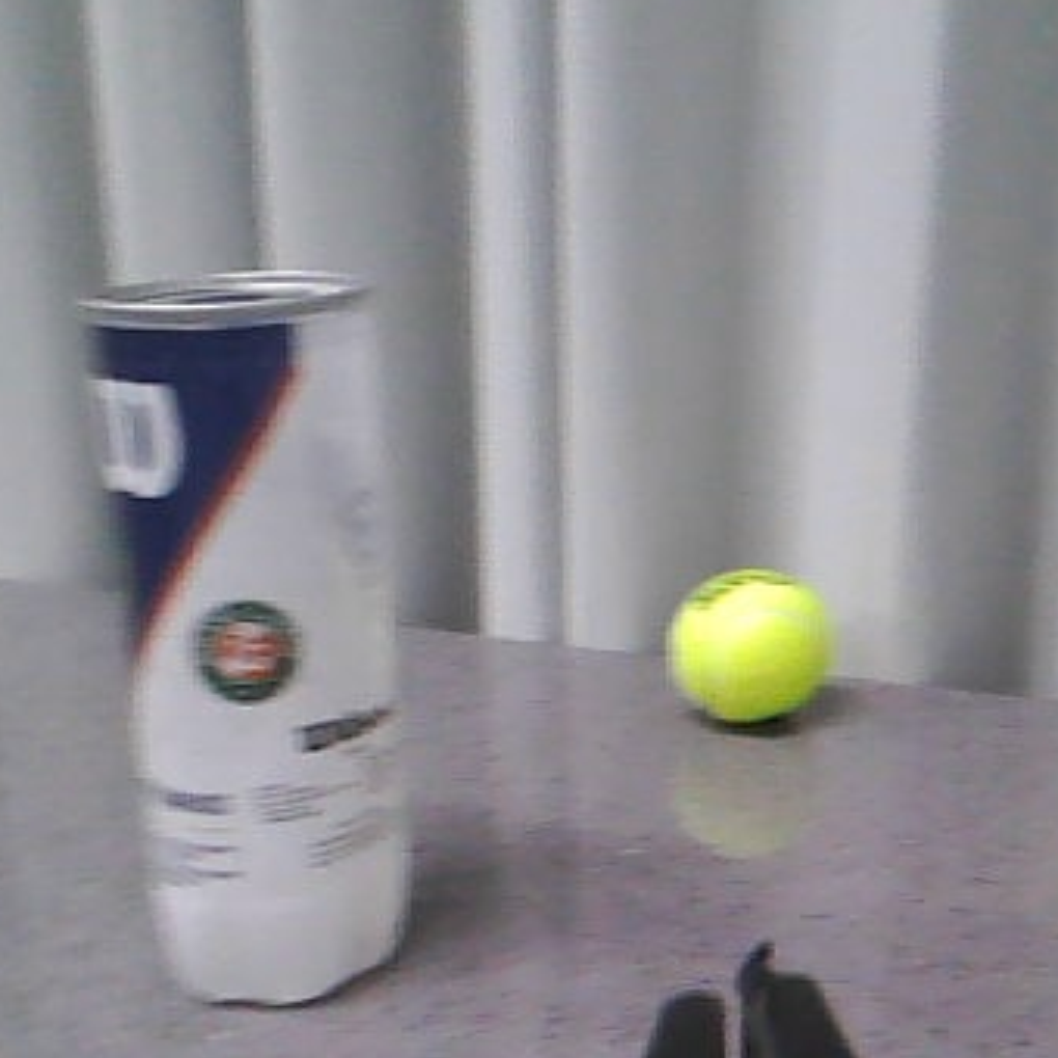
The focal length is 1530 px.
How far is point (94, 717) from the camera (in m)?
0.698
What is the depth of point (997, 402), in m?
0.685
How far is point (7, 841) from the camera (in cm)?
57.8
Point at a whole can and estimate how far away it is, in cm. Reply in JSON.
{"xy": [231, 381], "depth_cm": 39.2}
